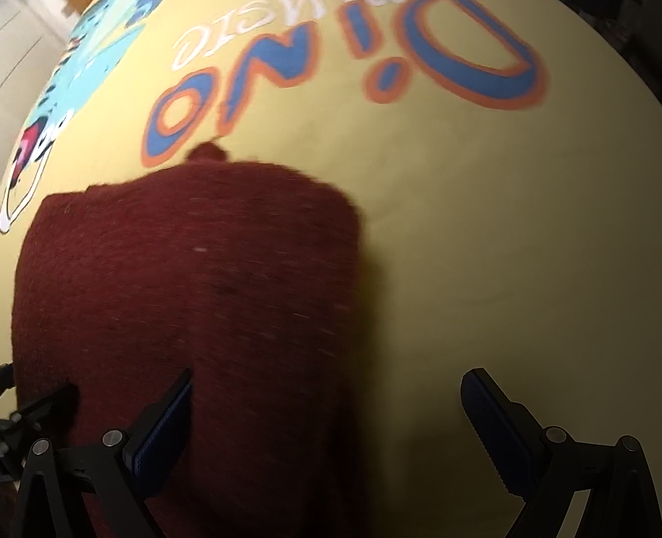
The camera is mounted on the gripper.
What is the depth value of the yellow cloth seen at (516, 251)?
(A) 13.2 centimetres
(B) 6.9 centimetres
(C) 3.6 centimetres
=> A
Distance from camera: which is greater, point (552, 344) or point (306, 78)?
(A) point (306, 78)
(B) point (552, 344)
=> A
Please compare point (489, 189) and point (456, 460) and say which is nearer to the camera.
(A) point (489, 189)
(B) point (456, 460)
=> B
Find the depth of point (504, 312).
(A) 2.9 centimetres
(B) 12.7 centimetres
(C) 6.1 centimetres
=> B
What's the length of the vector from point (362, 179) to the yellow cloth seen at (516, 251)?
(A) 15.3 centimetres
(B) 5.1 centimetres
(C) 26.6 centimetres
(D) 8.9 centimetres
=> D
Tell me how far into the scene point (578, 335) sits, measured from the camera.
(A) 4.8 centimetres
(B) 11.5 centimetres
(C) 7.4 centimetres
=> B
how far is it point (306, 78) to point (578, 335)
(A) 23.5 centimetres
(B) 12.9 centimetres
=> A
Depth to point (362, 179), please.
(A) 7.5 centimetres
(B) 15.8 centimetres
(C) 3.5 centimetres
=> B
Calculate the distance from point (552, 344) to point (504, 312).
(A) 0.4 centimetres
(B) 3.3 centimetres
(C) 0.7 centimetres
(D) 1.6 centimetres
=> B
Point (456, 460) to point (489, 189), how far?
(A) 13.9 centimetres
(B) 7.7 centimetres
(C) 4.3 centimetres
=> A
